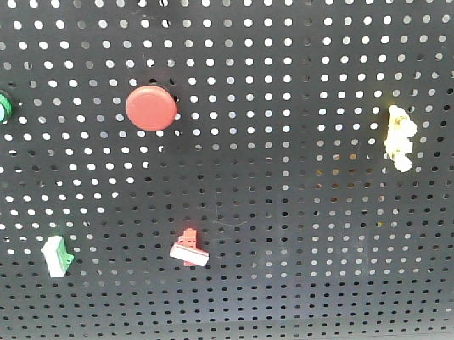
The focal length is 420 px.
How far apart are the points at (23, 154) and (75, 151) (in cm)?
4.4
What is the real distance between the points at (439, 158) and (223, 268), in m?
0.245
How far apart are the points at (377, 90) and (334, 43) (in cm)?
5.7
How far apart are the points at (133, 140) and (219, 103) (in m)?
0.083
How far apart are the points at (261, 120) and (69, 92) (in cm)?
16.1
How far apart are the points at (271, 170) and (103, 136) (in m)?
0.151
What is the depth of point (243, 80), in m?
0.349
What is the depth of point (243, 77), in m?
0.347
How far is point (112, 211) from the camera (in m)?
0.398
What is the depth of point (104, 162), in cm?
37.5
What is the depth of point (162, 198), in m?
0.394
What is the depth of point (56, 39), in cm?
32.4
